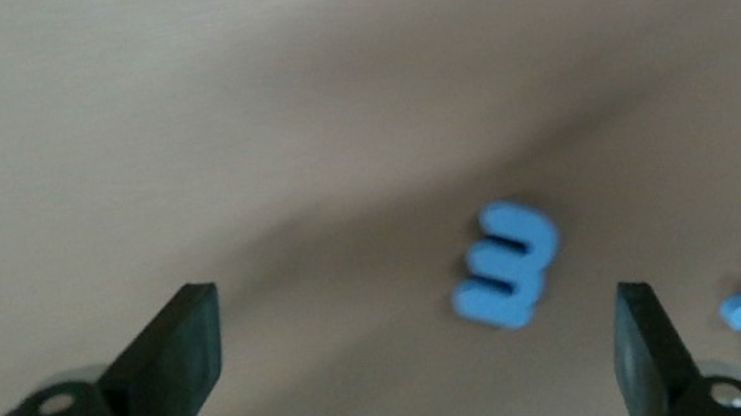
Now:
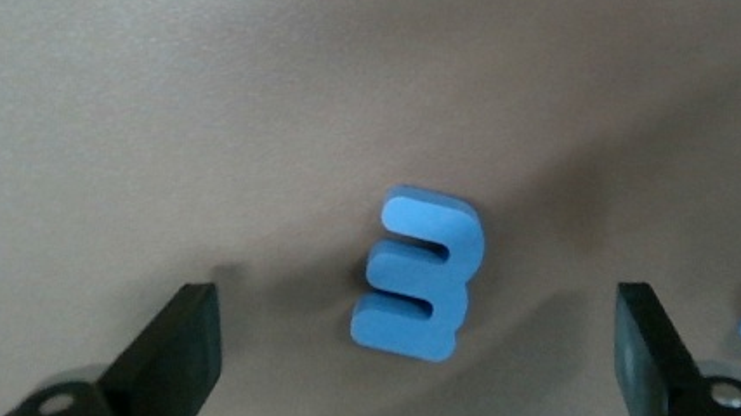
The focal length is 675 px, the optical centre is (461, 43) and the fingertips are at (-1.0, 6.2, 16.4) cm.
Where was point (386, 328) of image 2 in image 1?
[480, 304]
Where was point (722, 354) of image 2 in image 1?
[708, 330]
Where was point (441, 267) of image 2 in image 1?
[523, 259]
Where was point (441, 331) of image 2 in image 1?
[521, 305]
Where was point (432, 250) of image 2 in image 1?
[517, 247]
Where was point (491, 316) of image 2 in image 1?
[552, 296]
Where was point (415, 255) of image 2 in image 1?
[506, 251]
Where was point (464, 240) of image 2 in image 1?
[539, 239]
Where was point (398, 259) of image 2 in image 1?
[494, 252]
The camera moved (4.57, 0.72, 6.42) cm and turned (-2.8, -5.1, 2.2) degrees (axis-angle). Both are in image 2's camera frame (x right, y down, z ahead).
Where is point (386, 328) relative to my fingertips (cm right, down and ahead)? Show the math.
Same point in image 1: (480, 304)
Lens distortion: small
Without the rotation = (480, 304) rotated by (2.8, 5.1, -2.2) degrees = (549, 266)
Shift in x = 549 - 386 = 163 px
Pixels from centre = 549 - 461 = 88 px
Depth = (focal length * move right - pixels from centre * move ahead) / shift = (675 * 4.57 - 88 * 6.42) / 163 = (3084.75 - 564.96) / 163 = 2519.79 / 163 = 15.5 cm
Right of the camera = (x - centre x) * depth / focal length = (386 - 461) * 15.5 / 675 = -1.7 cm
Down from the camera = (y - centre y) * depth / focal length = (328 - 43) * 15.5 / 675 = 6.5 cm
Offset = (right, down, depth) - fingertips = (-1.7, 6.5, 15.5) - (-1.0, 6.2, 16.4) = (-0.7, 0.3, -0.9) cm
Between the fingers? yes
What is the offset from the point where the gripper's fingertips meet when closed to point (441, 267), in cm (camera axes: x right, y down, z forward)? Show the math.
Same point in image 1: (523, 259)
Lens distortion: small
Without the rotation = (523, 259) rotated by (2.8, 5.1, -2.2) degrees = (591, 222)
Shift in x = 591 - 441 = 150 px
Pixels from centre = 591 - 461 = 130 px
Depth = (focal length * move right - pixels from centre * move ahead) / shift = (675 * 4.57 - 130 * 6.42) / 150 = (3084.75 - 834.6) / 150 = 2250.15 / 150 = 15.0 cm
Right of the camera = (x - centre x) * depth / focal length = (441 - 461) * 15.0 / 675 = -0.4 cm
Down from the camera = (y - centre y) * depth / focal length = (267 - 43) * 15.0 / 675 = 5.0 cm
Offset = (right, down, depth) - fingertips = (-0.4, 5.0, 15.0) - (-1.0, 6.2, 16.4) = (0.6, -1.2, -1.4) cm
Between the fingers? maybe
